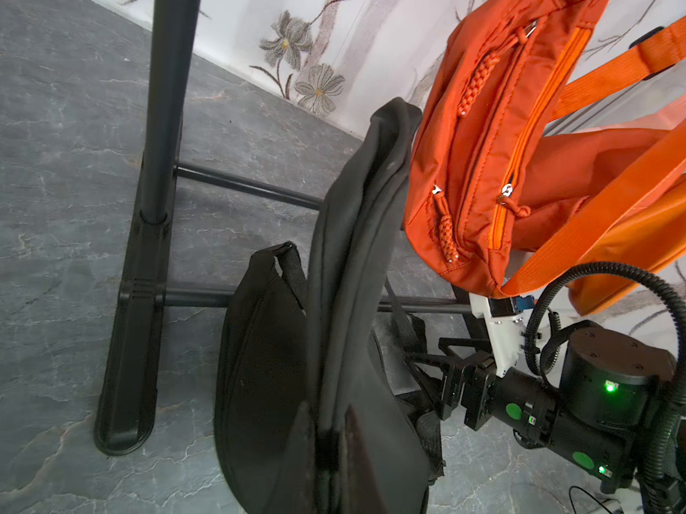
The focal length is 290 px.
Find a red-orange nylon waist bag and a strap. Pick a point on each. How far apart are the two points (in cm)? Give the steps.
Red-orange nylon waist bag: at (506, 183), depth ≈ 28.7 cm
Strap: at (595, 82), depth ≈ 31.3 cm
Gap in the image plane ≈ 15.8 cm
Depth gap = 31.3 − 28.7 = 2.6 cm
Distance = √(gap in the image plane² + depth gap²) = √(15.8² + 2.6²) = 16.0 cm
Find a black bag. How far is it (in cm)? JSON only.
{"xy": [321, 448], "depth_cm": 7.9}
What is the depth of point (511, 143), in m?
0.28
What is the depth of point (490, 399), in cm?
30.3
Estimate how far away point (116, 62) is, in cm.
38.6
